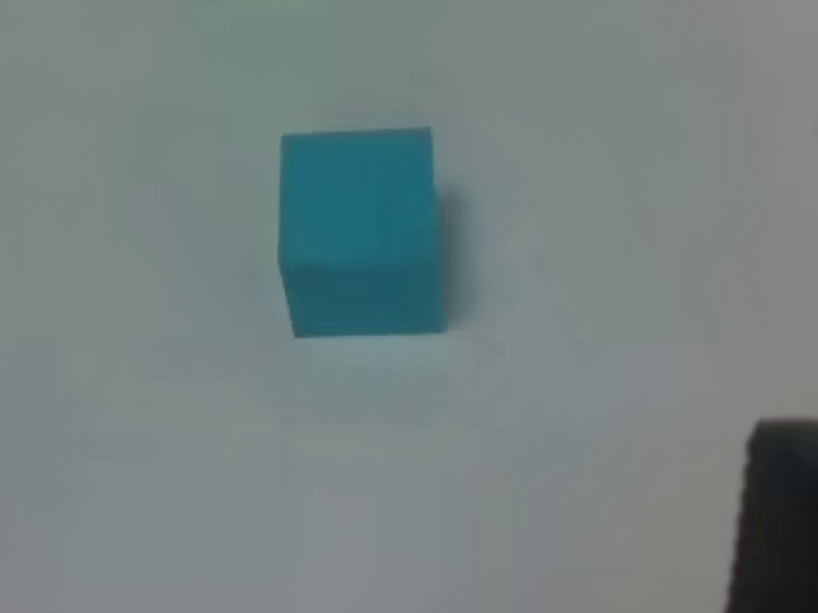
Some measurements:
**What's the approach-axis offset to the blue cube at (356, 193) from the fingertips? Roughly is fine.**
Around 23 centimeters to go.

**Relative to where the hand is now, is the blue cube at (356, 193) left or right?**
Confirmed: right.

